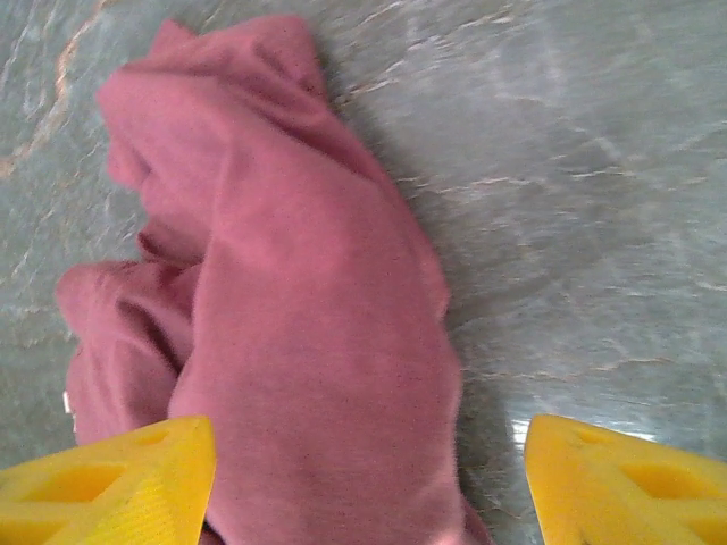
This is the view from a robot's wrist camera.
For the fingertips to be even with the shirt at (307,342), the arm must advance 3 centimeters.
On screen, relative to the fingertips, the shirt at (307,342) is higher.
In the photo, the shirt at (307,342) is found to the left of the gripper.
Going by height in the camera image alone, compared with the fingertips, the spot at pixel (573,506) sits lower.
